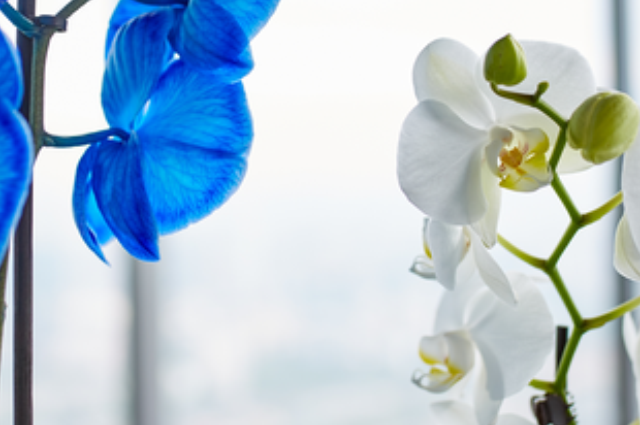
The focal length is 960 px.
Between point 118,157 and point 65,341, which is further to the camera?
point 65,341

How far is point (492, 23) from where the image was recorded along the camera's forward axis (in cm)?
201

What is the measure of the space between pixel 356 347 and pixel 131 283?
53 cm

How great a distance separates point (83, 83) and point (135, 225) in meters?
1.86

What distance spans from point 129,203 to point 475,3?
1813 mm

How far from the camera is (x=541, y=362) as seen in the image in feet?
1.10

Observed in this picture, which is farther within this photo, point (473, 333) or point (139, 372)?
point (139, 372)

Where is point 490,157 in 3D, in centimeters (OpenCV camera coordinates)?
(6, -2, 32)

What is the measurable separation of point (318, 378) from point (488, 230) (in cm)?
188

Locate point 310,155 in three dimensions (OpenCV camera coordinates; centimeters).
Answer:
(-2, -13, 214)

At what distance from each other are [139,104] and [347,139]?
1.81 metres

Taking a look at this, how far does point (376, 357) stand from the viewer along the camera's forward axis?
6.93ft

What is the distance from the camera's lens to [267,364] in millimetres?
2193

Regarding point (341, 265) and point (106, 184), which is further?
point (341, 265)

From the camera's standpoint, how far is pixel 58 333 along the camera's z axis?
226 centimetres

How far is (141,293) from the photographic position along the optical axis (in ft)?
7.18

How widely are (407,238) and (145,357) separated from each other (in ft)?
2.14

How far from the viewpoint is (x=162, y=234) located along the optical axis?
333 mm

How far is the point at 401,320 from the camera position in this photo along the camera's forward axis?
6.88ft

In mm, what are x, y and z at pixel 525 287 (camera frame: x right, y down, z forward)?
(72, 26, 343)

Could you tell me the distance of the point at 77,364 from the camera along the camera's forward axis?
2256 mm
